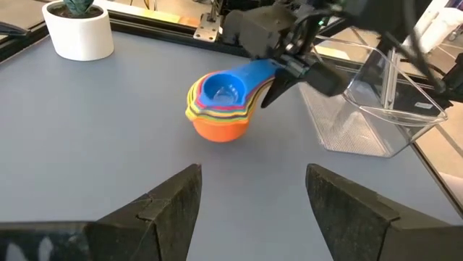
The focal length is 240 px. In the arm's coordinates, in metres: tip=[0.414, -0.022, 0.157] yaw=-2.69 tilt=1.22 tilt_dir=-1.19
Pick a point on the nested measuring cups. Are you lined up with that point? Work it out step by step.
Nested measuring cups: pixel (218, 109)
Where the gripper would land, going straight down: below the picture
Gap right in the picture: about -0.014 m
Gap up in the picture: about 0.150 m
Picture right, in the arm's axes = (cos(yaw), sin(yaw)) = (cos(-2.69), sin(-2.69)) = (-0.900, -0.436)
Picture up, in the arm's axes = (-sin(yaw), cos(yaw)) = (0.436, -0.900)
Move = gap right * picture right + gap up * picture up = -0.014 * (-0.900, -0.436) + 0.150 * (0.436, -0.900) = (0.078, -0.129) m
New position = tip + move = (0.414, -0.022) + (0.078, -0.129) = (0.492, -0.151) m
Length of the move = sqrt(0.078^2 + (-0.129)^2) = 0.151 m
Lined up (within 0.02 m)? 0.151 >= 0.02, so no
